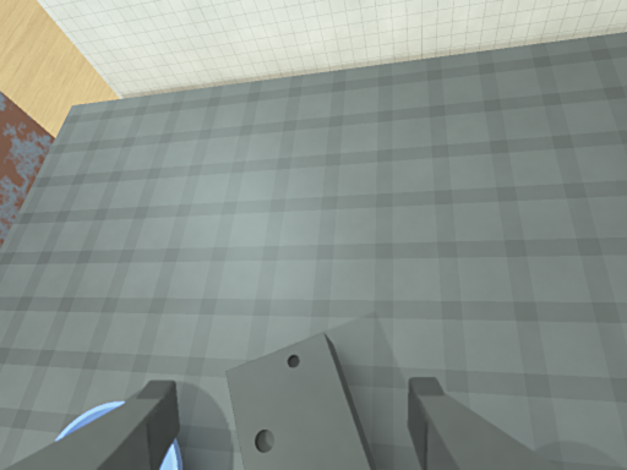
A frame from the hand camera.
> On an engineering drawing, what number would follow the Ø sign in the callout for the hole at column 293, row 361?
1 cm
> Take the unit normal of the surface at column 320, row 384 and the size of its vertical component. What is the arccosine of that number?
0 degrees
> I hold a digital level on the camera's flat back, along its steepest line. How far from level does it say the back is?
31 degrees
